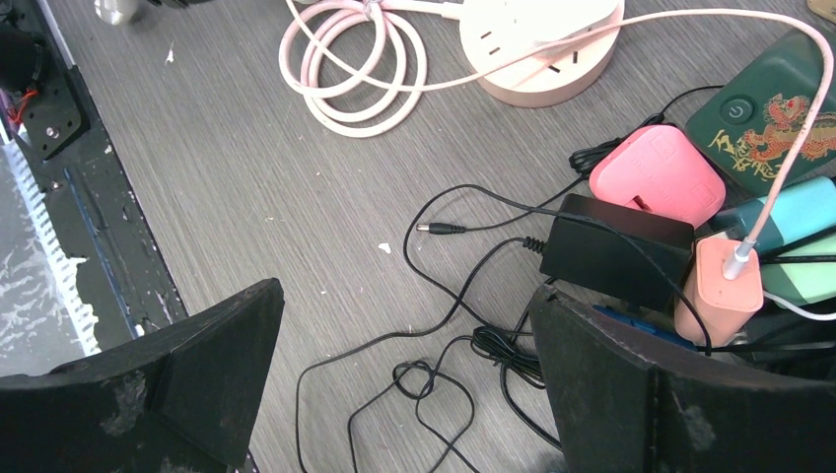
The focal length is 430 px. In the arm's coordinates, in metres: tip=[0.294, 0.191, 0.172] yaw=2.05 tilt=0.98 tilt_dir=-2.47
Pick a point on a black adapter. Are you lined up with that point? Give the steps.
Black adapter: at (591, 258)
Where the gripper would land if it went straight down: (466, 284)
Offset right in the image ≈ 0.077 m
Offset up in the image ≈ 0.015 m
Image right, in the arm's axes = (cos(yaw), sin(yaw)) = (cos(2.05), sin(2.05)) = (-0.461, 0.887)
Image up, in the arm's axes = (-sin(yaw), cos(yaw)) = (-0.887, -0.461)
Move = offset right · image right + offset up · image up = 0.077 · (-0.461, 0.887) + 0.015 · (-0.887, -0.461) = (-0.049, 0.061) m
Goal = tip + move = (0.294, 0.191) + (-0.049, 0.061) = (0.245, 0.252) m
Length of the move = √((-0.049)² + 0.061²) = 0.078 m
Lined up (within 0.02 m)? 0.078 ≥ 0.02, so no
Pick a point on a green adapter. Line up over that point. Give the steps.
Green adapter: at (744, 127)
Where the gripper would land if it went straight down: (466, 284)
Offset right in the image ≈ 0.148 m
Offset up in the image ≈ 0.080 m
Image right, in the arm's axes = (cos(yaw), sin(yaw)) = (cos(2.05), sin(2.05)) = (-0.461, 0.887)
Image up, in the arm's axes = (-sin(yaw), cos(yaw)) = (-0.887, -0.461)
Move = offset right · image right + offset up · image up = 0.148 · (-0.461, 0.887) + 0.080 · (-0.887, -0.461) = (-0.139, 0.094) m
Goal = tip + move = (0.294, 0.191) + (-0.139, 0.094) = (0.155, 0.285) m
Length of the move = √((-0.139)² + 0.094²) = 0.168 m
Lined up before the move (within 0.02 m)? 0.168 ≥ 0.02, so no
